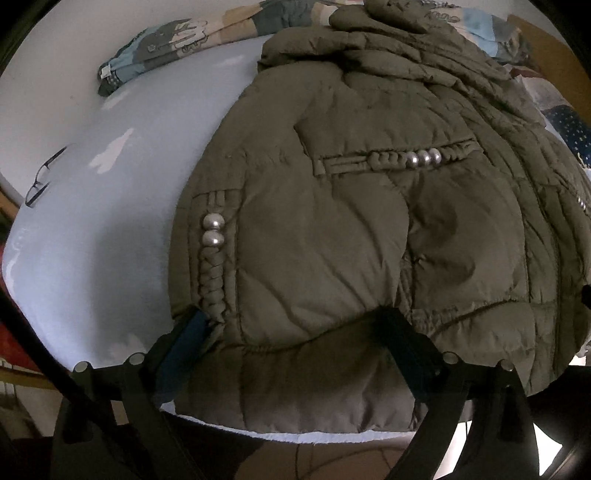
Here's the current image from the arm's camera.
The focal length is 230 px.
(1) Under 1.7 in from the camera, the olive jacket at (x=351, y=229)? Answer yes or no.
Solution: no
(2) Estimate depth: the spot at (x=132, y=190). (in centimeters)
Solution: roughly 18.7 cm
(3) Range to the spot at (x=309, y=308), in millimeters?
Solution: roughly 99 mm
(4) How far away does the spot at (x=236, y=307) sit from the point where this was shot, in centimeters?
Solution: roughly 10.2 cm
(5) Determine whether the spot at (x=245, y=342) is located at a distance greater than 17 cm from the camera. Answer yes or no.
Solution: no
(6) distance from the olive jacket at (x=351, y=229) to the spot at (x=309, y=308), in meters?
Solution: roughly 0.043 m
